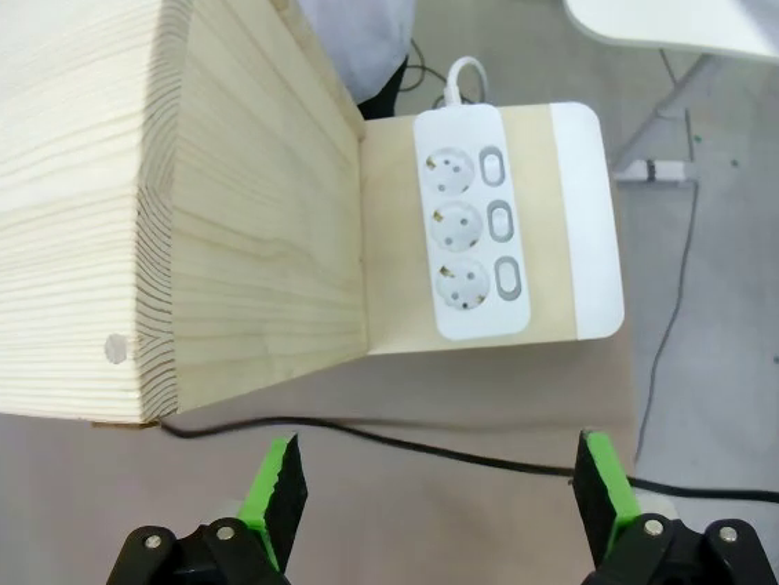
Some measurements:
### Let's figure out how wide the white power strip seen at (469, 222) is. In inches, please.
About 2.7 in across.

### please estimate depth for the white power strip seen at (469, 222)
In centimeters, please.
Somewhere near 35.8 cm.

